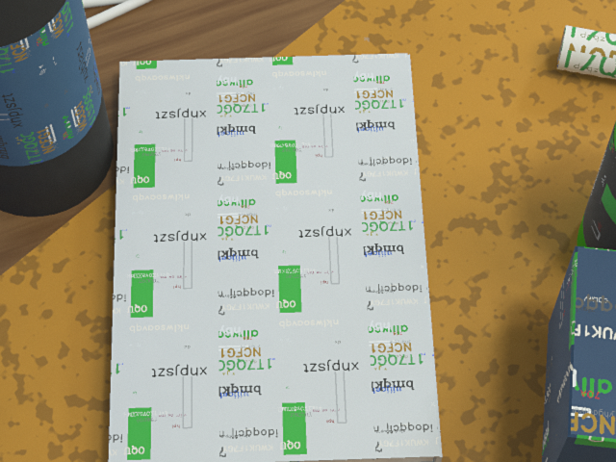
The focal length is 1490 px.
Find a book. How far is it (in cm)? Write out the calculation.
Location: (270, 264)
Endpoints: (115, 257), (425, 257)
Apparent size = 425 - 115 = 310 px
Physical size: about 11.8 cm
Depth = focal length * physical size / apparent size = 1490 * 11.8 / 310 = 56.7 cm
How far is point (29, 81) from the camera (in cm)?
50.9
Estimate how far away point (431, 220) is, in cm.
58.8
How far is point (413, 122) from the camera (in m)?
0.596
